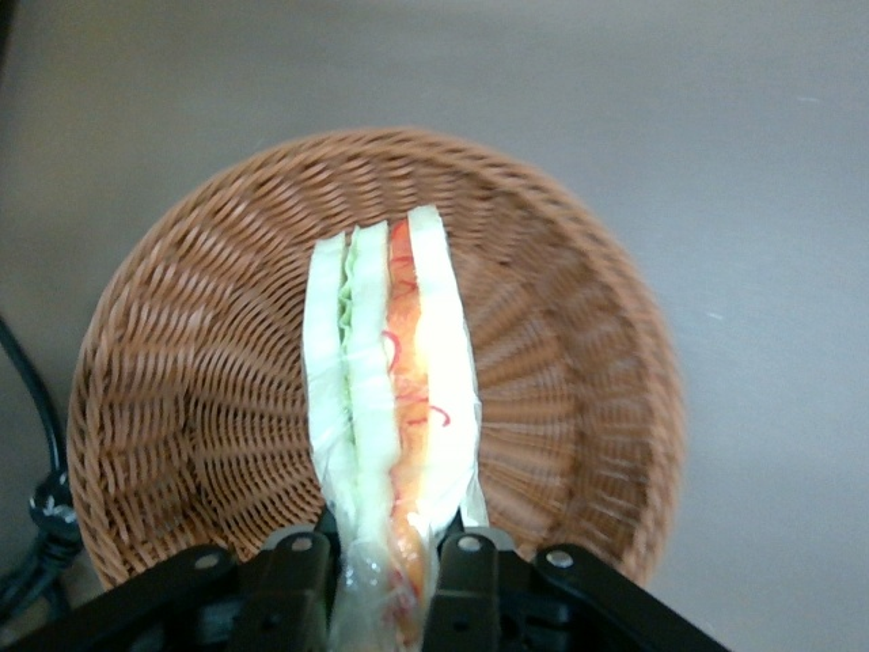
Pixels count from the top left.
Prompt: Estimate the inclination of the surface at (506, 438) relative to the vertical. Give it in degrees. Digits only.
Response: 87

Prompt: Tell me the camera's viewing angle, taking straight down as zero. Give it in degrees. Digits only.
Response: 2

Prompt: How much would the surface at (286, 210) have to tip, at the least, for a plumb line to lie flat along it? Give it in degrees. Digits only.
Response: 28

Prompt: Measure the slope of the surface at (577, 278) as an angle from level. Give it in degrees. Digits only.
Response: 60

